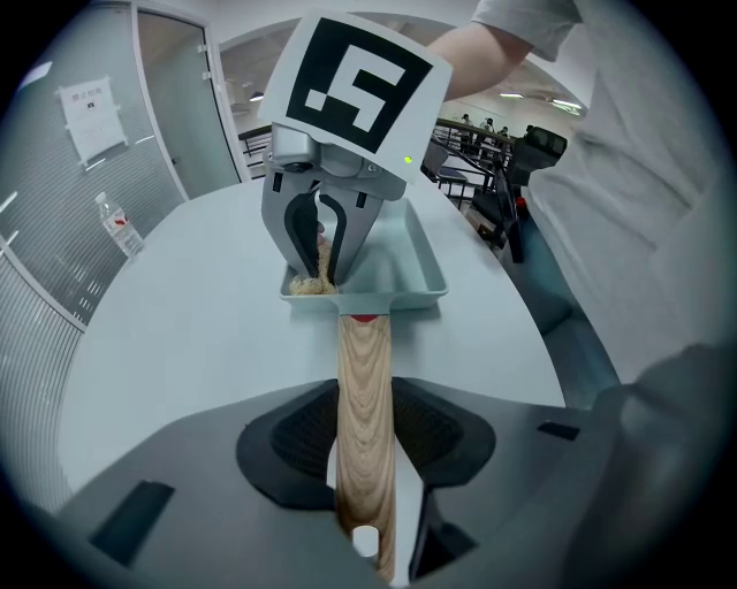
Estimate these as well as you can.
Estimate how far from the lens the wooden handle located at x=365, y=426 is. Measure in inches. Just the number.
3.3
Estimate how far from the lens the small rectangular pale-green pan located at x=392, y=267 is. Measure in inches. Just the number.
8.8
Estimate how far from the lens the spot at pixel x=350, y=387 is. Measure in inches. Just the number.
3.9
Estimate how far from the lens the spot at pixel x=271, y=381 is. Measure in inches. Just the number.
5.6
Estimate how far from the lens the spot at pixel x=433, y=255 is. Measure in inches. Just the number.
7.6
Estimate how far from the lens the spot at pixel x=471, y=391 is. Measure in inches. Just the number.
5.3
